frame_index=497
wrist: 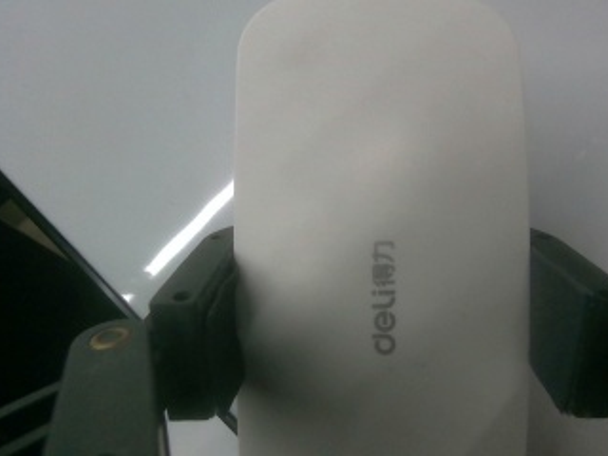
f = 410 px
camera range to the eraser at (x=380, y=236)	84 mm.
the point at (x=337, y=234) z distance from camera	85 mm.
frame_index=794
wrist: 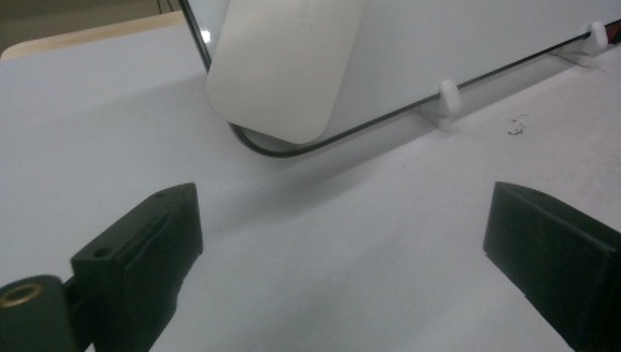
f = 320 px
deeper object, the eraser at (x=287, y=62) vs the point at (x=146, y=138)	The point at (x=146, y=138).
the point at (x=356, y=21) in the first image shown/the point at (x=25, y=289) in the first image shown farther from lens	The point at (x=25, y=289) in the first image shown.
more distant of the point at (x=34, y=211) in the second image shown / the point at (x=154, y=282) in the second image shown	The point at (x=34, y=211) in the second image shown.
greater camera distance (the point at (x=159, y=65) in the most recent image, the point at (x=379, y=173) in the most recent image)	The point at (x=159, y=65) in the most recent image.
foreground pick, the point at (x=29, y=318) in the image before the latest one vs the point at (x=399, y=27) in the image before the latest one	The point at (x=399, y=27) in the image before the latest one.
